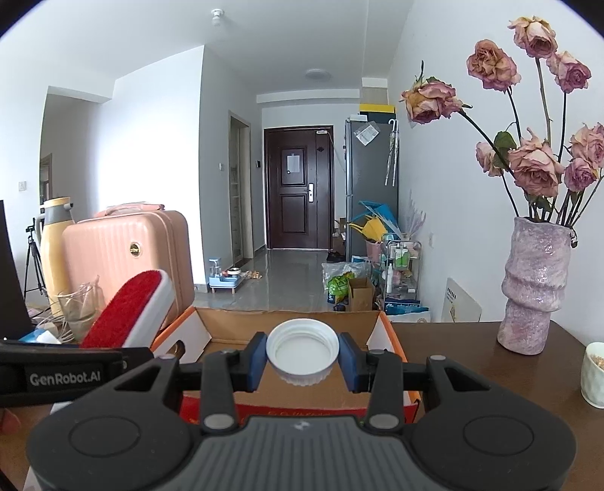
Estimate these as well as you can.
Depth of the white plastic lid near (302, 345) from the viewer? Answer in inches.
5.6 inches
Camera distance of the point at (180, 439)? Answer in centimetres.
4.7 centimetres
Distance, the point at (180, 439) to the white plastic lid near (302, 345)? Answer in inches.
3.8 inches
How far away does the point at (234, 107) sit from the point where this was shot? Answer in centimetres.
319.9 centimetres
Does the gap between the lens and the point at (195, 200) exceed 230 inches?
nope
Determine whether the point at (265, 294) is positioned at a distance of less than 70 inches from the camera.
nope
